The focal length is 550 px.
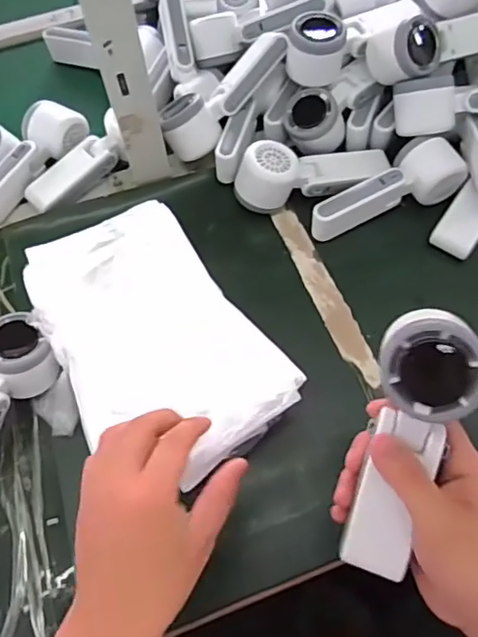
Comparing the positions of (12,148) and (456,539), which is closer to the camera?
(456,539)

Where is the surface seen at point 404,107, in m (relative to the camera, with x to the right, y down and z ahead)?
(0.171, -0.218, 0.562)

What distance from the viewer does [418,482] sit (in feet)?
1.067

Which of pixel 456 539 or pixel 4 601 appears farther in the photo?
pixel 4 601

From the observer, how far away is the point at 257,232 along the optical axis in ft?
1.904

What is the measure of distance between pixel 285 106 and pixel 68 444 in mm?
414

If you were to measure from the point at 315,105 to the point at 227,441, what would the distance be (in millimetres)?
360

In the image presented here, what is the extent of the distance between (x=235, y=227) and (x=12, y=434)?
0.295 m

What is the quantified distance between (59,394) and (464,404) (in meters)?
0.321

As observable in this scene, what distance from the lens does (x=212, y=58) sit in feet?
2.045

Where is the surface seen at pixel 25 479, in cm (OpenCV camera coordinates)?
(-17.8, 13.3, 47.0)

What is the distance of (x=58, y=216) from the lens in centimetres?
57.5

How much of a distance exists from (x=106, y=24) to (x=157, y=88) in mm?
216

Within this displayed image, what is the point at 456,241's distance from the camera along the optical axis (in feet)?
1.776

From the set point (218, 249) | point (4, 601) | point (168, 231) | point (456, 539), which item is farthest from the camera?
point (218, 249)

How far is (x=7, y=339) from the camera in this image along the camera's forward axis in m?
0.469

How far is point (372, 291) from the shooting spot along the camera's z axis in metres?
0.539

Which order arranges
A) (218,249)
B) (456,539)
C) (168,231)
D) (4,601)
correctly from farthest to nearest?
(218,249)
(168,231)
(4,601)
(456,539)

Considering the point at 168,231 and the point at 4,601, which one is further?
the point at 168,231

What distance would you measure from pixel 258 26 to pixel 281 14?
0.031 meters

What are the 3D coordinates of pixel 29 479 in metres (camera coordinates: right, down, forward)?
(-0.174, 0.134, 0.469)

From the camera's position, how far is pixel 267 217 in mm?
582

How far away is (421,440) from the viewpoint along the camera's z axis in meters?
0.339
